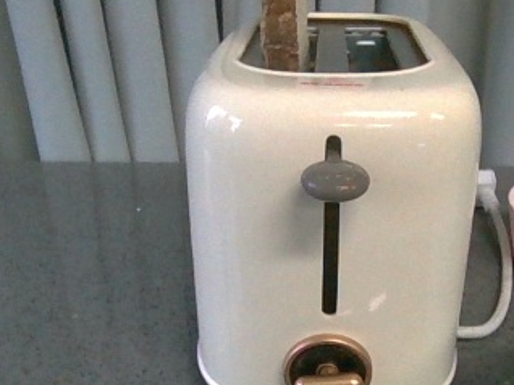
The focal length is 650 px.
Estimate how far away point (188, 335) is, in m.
0.37
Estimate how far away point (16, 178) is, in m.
0.58
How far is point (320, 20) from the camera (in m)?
0.41
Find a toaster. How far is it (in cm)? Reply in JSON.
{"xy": [332, 172], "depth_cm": 22.5}
